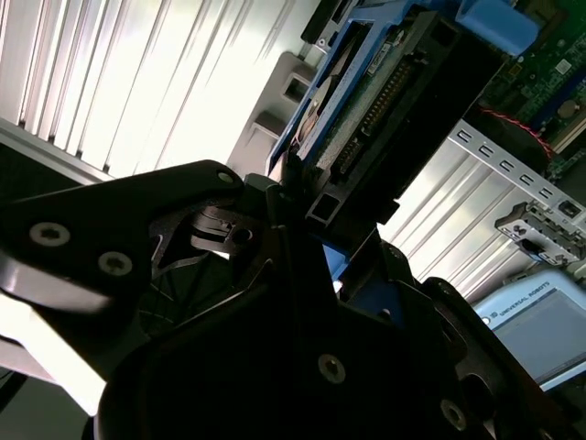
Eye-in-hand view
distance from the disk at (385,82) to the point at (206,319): 8cm
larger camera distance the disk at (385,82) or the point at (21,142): the point at (21,142)
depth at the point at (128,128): 47cm
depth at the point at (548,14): 36cm
